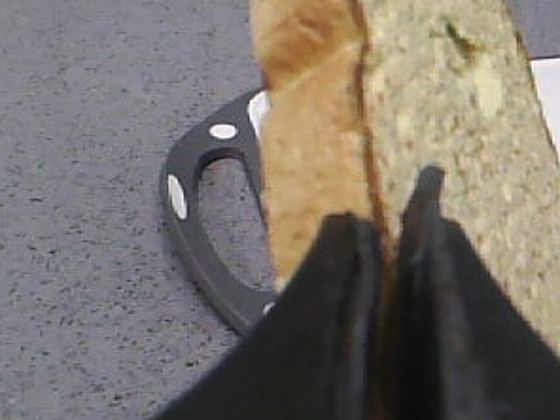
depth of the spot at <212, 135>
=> 54 cm
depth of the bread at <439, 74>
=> 15 cm
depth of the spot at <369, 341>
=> 10 cm
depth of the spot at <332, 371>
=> 8 cm
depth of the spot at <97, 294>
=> 45 cm
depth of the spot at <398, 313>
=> 12 cm
